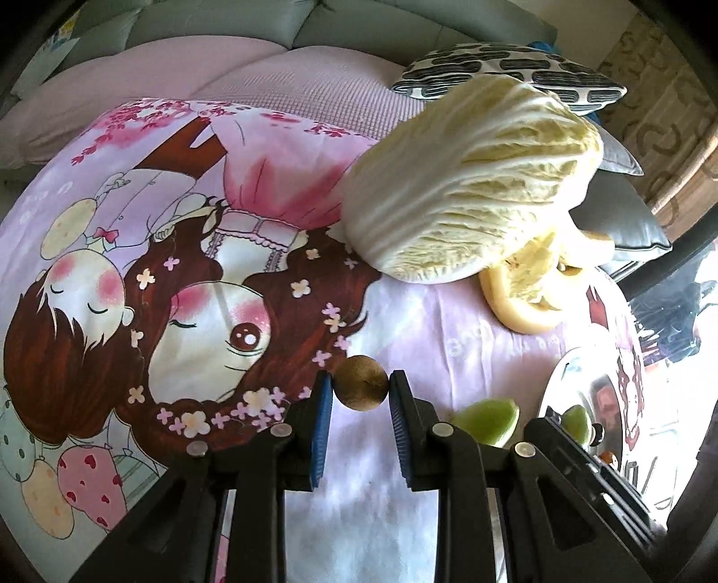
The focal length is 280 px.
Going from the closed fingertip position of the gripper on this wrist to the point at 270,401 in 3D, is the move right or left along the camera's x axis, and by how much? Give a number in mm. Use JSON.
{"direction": "left", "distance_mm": 51}

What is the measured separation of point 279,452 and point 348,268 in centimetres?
15.0

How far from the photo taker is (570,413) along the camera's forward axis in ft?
0.63

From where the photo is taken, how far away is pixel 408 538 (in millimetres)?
132

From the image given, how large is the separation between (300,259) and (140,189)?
161 mm

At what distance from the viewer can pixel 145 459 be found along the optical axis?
107 millimetres

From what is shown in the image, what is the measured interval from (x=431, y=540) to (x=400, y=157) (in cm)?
24.0

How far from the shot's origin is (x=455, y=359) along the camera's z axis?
0.20 meters

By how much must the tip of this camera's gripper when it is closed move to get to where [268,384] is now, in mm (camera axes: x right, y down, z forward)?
(-53, 10, 23)

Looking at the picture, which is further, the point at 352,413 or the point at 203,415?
the point at 352,413

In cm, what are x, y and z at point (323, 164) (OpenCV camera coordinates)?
(-3.4, -14.3, 24.5)

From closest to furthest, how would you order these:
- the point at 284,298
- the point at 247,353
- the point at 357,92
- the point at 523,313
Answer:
the point at 247,353
the point at 284,298
the point at 523,313
the point at 357,92

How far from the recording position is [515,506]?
0.165 ft

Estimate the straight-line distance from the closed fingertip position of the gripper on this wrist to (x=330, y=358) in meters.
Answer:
0.04

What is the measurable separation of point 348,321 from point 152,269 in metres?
0.14

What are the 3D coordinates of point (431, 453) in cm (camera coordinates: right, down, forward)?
(2.3, 4.4, 7.4)

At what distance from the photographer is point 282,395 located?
0.504ft

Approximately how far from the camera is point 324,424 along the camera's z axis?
94 mm

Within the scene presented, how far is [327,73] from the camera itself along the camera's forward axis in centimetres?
35.5

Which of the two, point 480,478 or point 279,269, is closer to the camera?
point 480,478

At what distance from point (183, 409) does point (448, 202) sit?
0.604 feet

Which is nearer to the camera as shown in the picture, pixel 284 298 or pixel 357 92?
pixel 284 298

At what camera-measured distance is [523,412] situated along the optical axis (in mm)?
200

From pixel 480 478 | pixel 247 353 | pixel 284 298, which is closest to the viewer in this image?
pixel 480 478

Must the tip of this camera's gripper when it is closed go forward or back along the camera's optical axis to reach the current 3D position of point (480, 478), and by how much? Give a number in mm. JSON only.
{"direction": "back", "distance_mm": 74}

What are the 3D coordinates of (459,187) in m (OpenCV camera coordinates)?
(0.047, -0.056, 0.113)

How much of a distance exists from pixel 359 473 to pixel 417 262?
0.449ft
